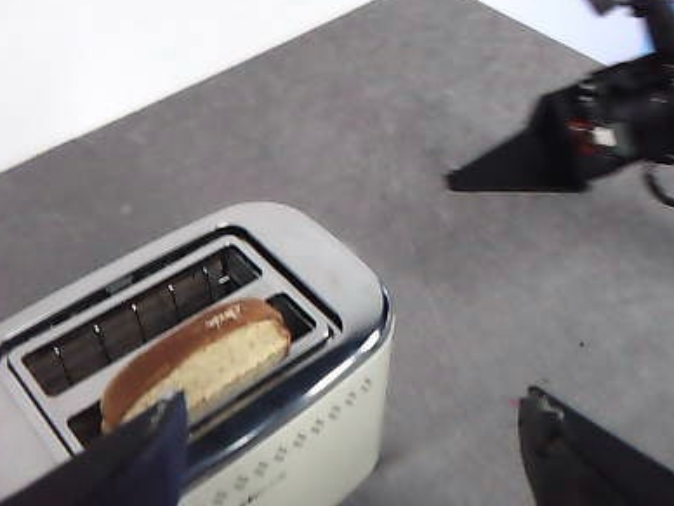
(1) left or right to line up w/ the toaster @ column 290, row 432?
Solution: Left.
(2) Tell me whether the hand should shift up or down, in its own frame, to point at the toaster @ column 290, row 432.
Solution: Down.
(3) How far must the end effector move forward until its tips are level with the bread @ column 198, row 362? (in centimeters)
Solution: 23.5 cm.
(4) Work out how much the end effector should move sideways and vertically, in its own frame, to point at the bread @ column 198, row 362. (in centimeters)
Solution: Left: 7.8 cm / down: 11.6 cm.
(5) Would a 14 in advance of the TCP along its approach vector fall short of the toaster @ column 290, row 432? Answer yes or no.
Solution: No.
